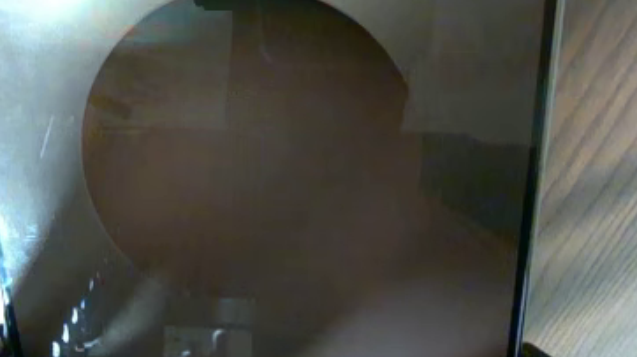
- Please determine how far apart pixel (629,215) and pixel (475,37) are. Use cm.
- Roughly 27.7 cm.
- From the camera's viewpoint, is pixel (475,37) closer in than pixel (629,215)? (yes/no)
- Yes.
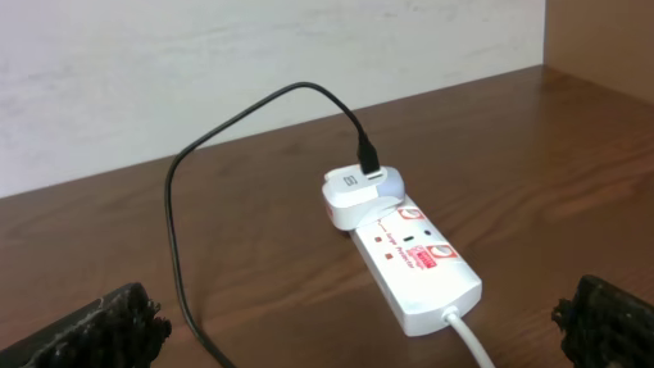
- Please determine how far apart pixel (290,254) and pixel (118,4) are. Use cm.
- Roughly 36.6 cm.
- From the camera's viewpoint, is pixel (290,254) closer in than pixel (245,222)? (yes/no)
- Yes.
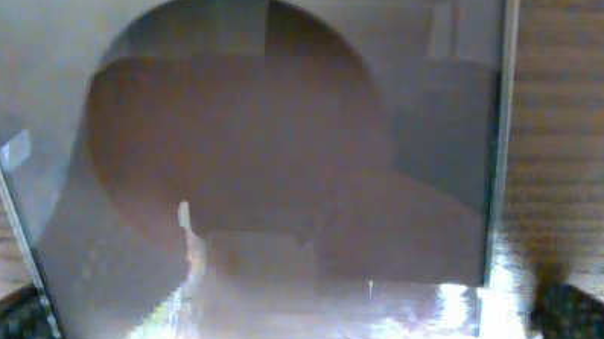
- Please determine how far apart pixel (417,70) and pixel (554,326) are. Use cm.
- Roughly 5.8 cm.
